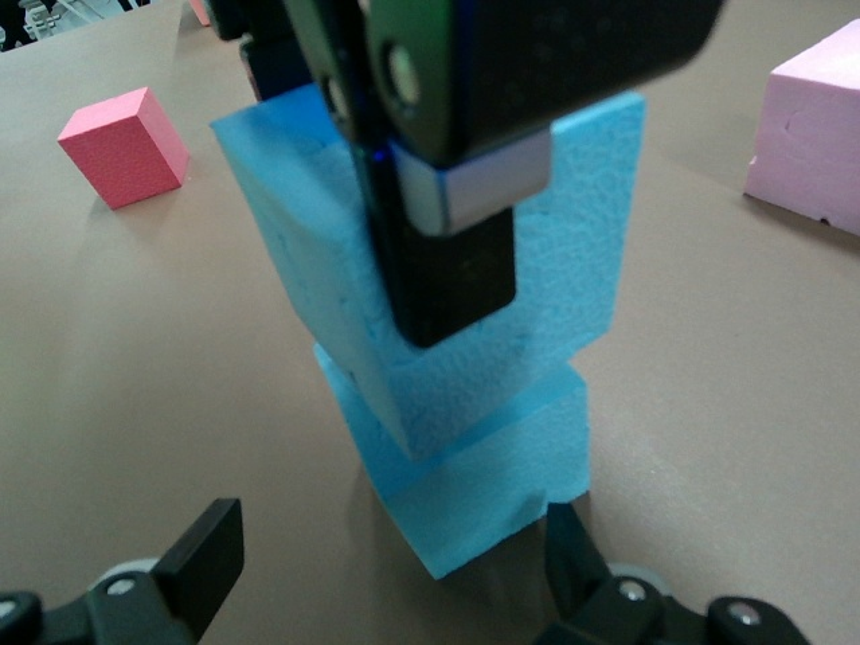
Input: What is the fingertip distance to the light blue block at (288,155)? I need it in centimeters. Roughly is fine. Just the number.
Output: 12
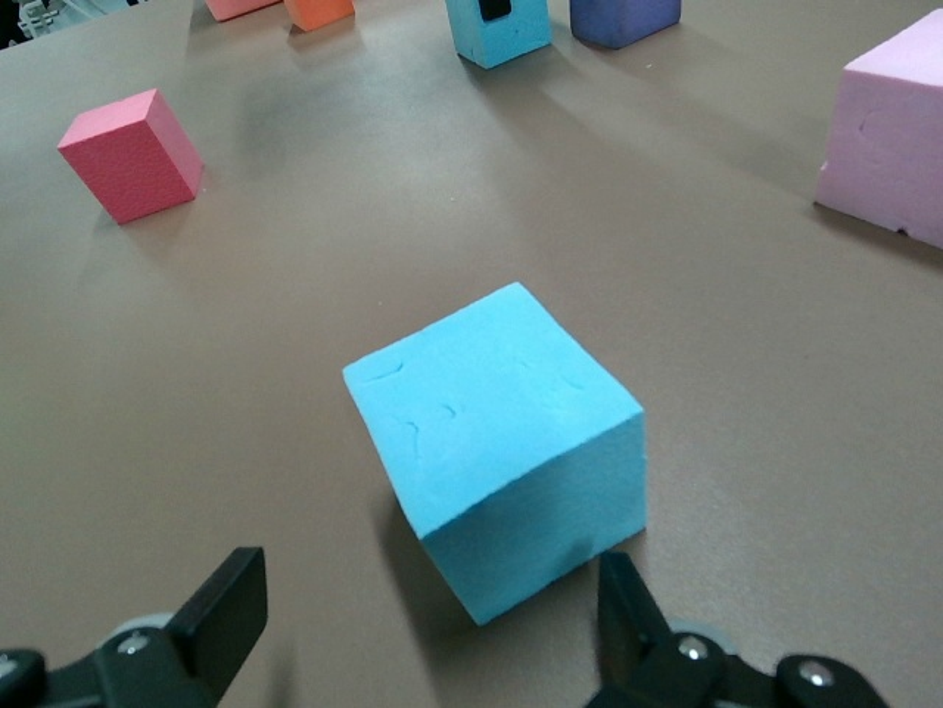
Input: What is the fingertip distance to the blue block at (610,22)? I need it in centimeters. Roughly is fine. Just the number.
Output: 41
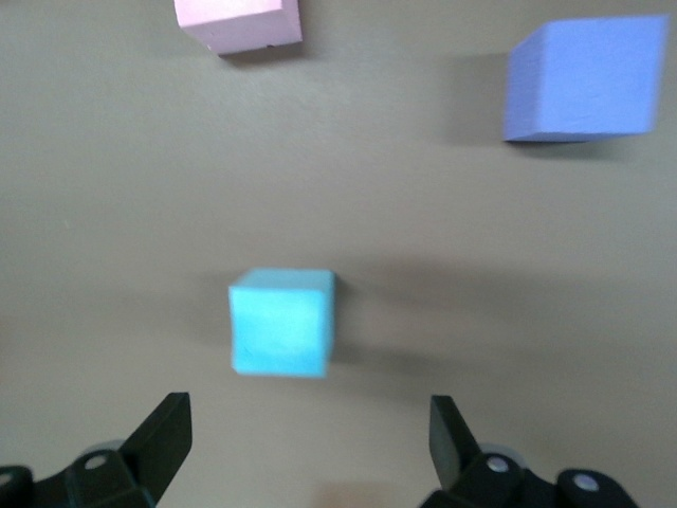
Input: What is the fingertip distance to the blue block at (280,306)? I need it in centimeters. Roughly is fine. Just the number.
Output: 11
